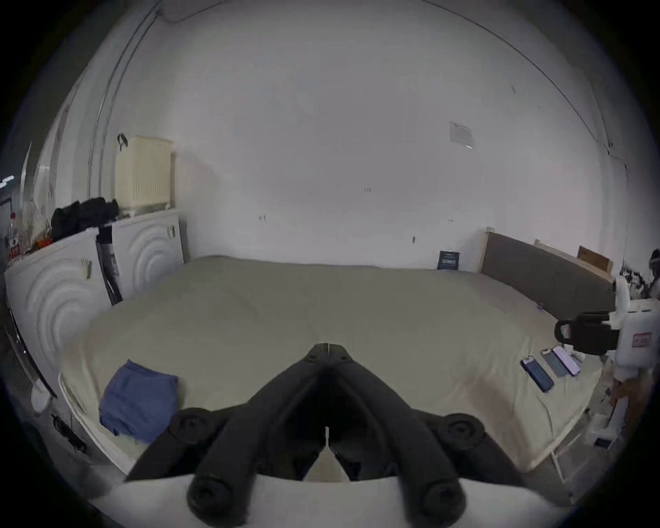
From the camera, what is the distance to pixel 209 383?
327mm

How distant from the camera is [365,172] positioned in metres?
1.06

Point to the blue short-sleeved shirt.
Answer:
(139, 407)

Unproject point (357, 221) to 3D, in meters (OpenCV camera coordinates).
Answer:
(0.166, -0.261, 1.161)

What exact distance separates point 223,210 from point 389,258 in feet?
3.72

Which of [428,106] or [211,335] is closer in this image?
[211,335]

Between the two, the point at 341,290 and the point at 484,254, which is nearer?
the point at 341,290

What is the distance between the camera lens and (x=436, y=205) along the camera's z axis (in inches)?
44.25

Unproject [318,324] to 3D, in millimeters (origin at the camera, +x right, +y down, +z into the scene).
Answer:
(-36, 185, 588)

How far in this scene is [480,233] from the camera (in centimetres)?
117.2

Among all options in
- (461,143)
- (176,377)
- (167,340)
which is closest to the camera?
(176,377)

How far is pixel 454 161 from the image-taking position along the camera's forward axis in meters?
1.02

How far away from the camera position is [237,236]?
1180mm

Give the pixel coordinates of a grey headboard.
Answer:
[542,282]

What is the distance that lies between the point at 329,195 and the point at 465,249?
3.421 ft

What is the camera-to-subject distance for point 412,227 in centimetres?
117.1

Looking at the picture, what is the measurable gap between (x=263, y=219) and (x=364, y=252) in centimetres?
66.8

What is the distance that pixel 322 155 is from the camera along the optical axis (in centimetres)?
103.0

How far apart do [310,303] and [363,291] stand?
0.25 meters
